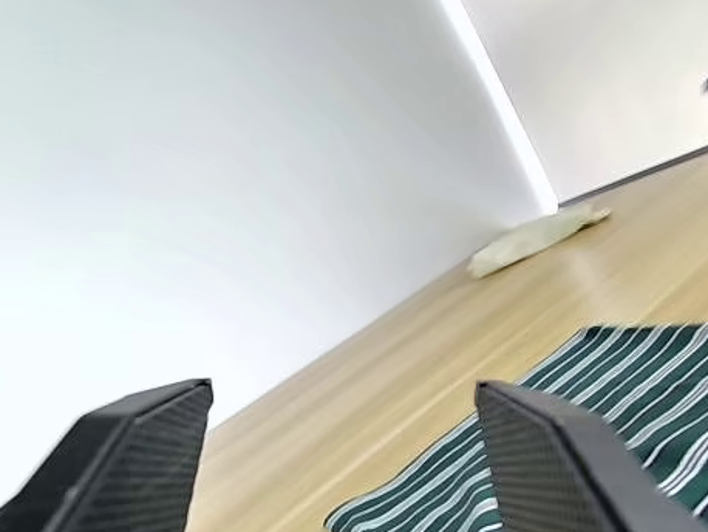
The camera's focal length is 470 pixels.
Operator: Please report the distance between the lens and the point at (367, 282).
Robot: 851 millimeters
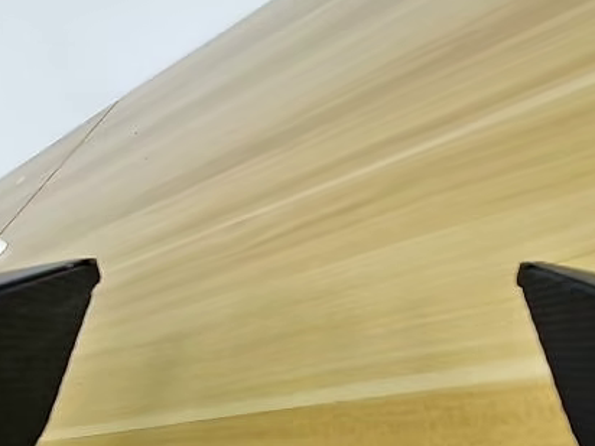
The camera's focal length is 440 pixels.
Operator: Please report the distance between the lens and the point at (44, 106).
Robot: 698 millimeters
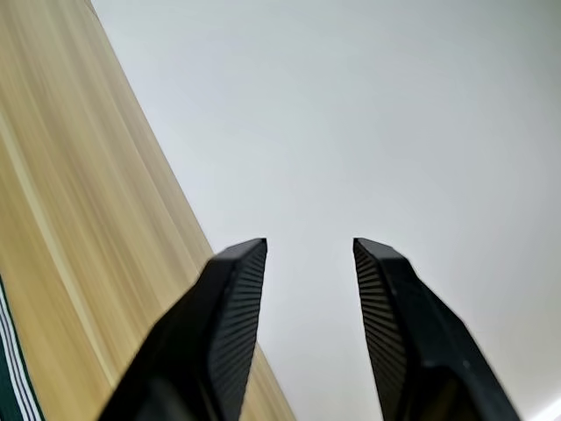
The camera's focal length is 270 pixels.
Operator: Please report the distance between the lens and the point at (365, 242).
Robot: 84 millimeters
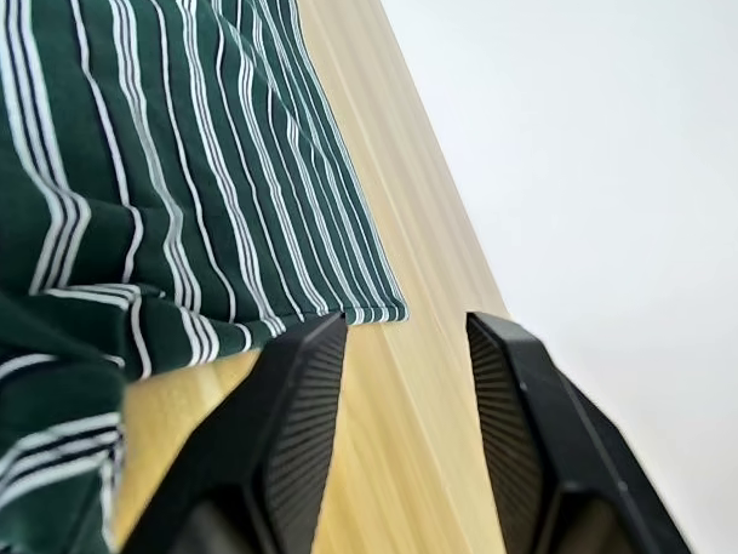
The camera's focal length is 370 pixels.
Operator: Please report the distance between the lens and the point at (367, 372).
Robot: 265 millimeters
